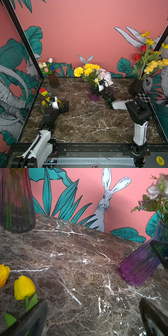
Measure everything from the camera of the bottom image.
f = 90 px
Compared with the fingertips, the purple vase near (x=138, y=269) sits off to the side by 15.3 cm right.
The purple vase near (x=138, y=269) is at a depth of 31.6 cm.
